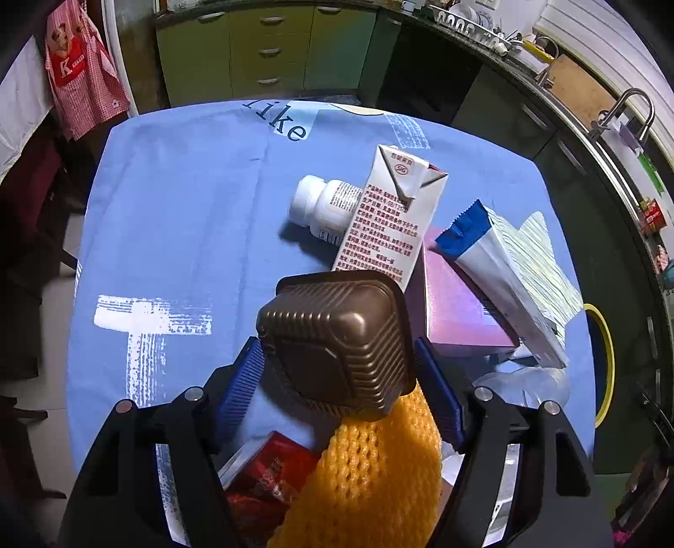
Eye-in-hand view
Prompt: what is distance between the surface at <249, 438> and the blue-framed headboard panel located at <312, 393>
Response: blue-framed headboard panel not found

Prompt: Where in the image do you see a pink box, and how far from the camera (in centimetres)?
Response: <459, 312>, 14.0 centimeters

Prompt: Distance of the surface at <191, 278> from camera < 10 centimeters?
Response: no

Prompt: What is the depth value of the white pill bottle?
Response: about 16.9 centimeters

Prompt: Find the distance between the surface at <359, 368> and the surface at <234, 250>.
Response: about 14.6 centimeters

